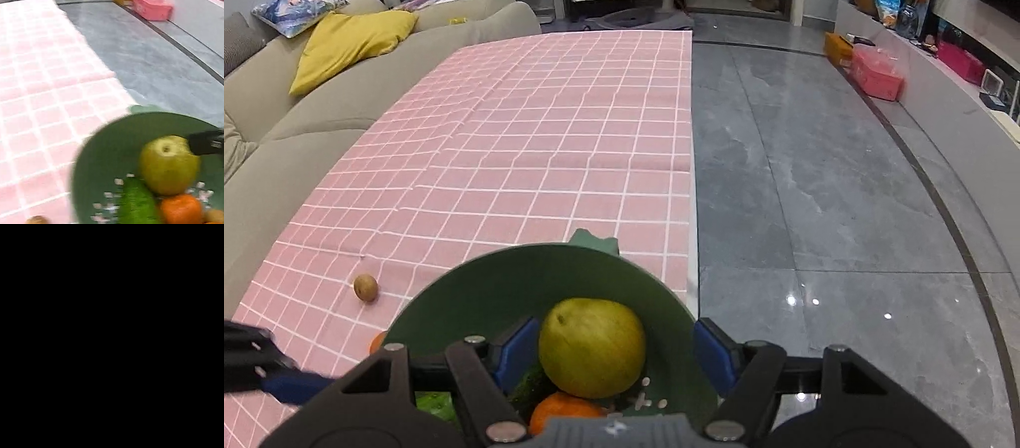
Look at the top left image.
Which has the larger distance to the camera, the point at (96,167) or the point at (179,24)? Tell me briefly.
Farther: the point at (179,24)
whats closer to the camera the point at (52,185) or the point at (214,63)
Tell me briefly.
The point at (52,185) is nearer.
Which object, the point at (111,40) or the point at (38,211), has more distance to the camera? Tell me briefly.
The point at (111,40) is the farther one.
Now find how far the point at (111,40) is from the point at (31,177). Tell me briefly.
They're about 140.9 cm apart.
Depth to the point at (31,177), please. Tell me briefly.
That's 30.9 cm.
